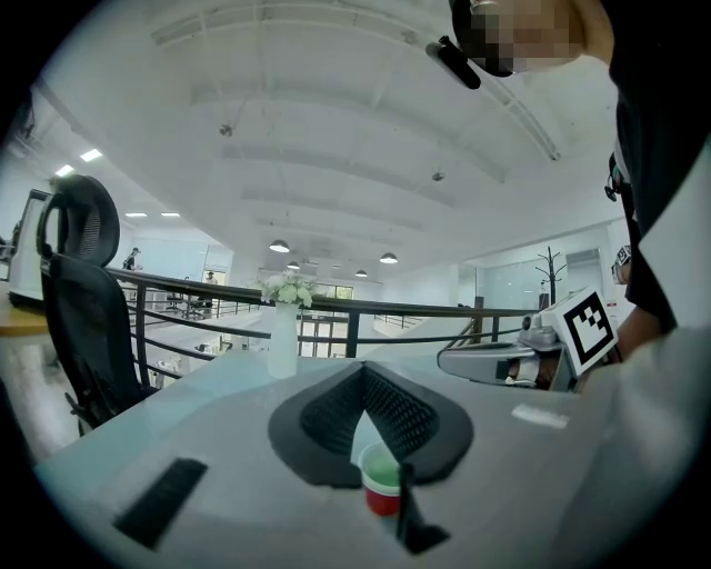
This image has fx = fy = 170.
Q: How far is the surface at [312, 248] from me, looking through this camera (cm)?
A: 602.7 cm
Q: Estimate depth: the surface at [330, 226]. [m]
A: 5.237 m
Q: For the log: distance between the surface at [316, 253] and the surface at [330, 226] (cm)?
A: 142.9 cm
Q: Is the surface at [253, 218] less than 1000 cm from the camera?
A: Yep
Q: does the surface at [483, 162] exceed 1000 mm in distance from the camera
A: Yep
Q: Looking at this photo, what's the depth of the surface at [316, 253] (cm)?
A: 622.8 cm
